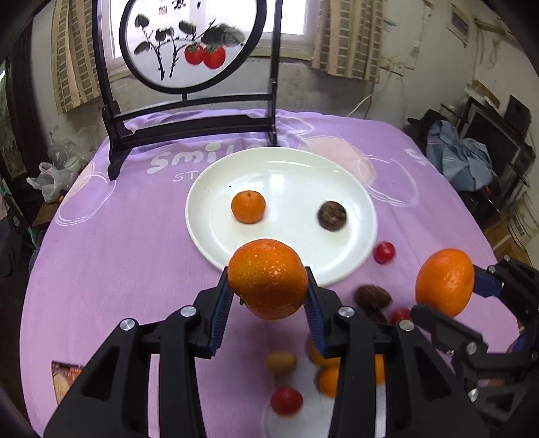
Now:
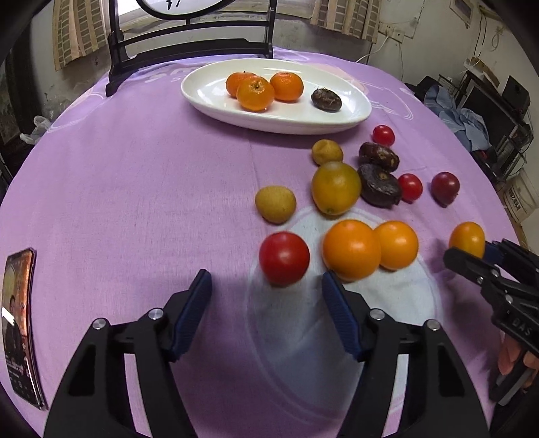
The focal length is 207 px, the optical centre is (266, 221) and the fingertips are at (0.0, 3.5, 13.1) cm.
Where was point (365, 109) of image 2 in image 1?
[370, 229]
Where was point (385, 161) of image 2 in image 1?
[377, 308]
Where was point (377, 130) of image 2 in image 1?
[379, 248]
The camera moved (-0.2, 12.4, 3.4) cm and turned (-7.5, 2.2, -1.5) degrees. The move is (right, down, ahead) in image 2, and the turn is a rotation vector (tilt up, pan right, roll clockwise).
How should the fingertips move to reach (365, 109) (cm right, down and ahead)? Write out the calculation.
Same point in image 1: (370, 229)
Lens distortion: too large to triangulate
Depth ≈ 21.4 cm
Right of the camera ≈ 12.6 cm
Down from the camera ≈ -14.3 cm
From the fingertips = (right, down, depth) - fingertips = (12.6, -14.3, 21.4) - (0.0, 3.5, 13.1) = (12.6, -17.8, 8.3) cm
Between the fingers? no
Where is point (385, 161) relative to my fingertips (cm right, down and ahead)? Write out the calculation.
Same point in image 1: (377, 308)
Lens distortion: too large to triangulate
Depth ≈ 16.0 cm
Right of the camera ≈ 10.8 cm
Down from the camera ≈ -5.5 cm
From the fingertips = (right, down, depth) - fingertips = (10.8, -5.5, 16.0) - (0.0, 3.5, 13.1) = (10.8, -9.0, 2.9) cm
Between the fingers? no
